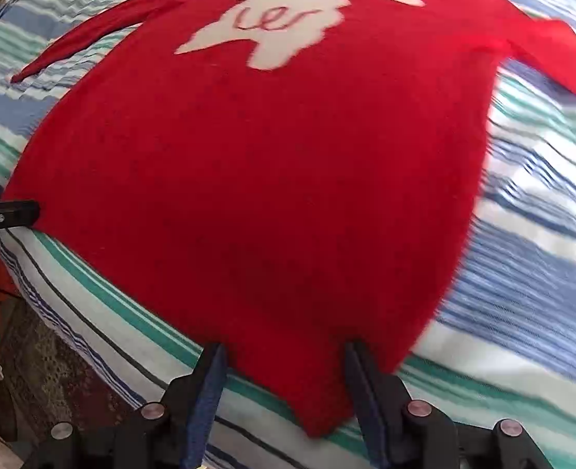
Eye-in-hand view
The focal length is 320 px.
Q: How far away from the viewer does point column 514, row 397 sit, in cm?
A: about 8.1 centimeters
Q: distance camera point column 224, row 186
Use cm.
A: about 13.2 centimeters
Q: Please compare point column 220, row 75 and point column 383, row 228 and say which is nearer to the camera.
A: point column 383, row 228
